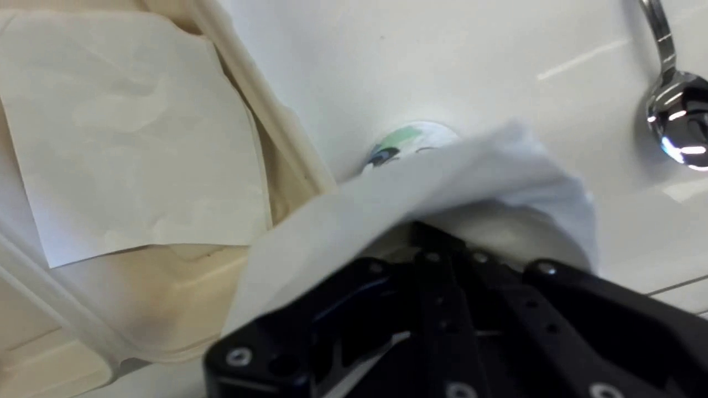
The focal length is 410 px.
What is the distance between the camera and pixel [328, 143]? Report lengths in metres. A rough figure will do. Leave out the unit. 0.22
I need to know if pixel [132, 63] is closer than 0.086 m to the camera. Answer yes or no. no
